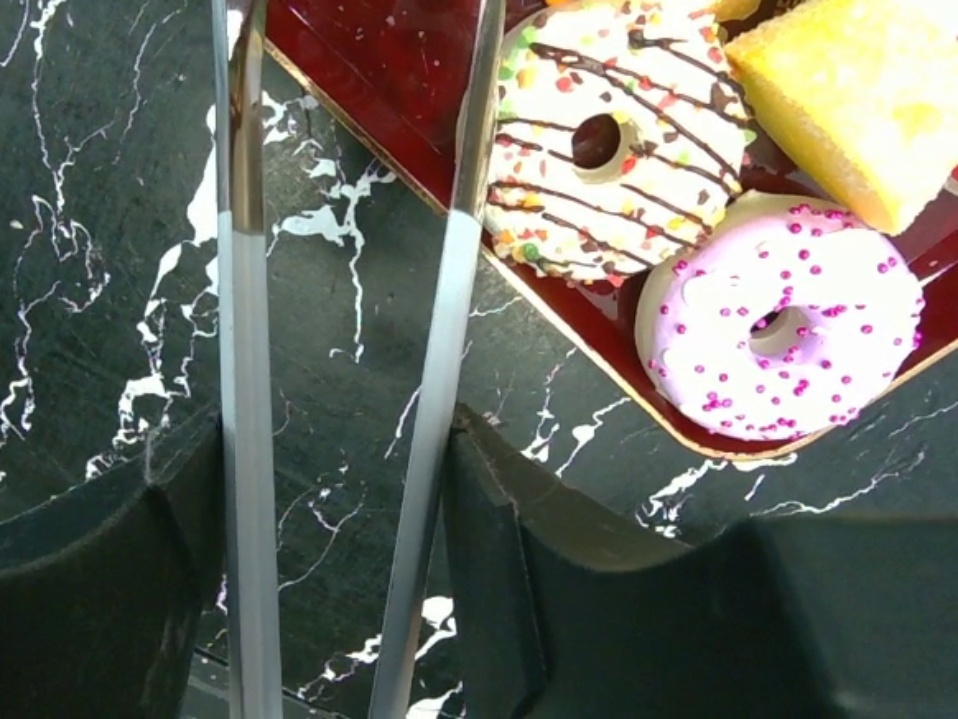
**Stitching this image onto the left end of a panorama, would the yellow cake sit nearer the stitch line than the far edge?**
yes

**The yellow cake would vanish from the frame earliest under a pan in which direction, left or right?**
left

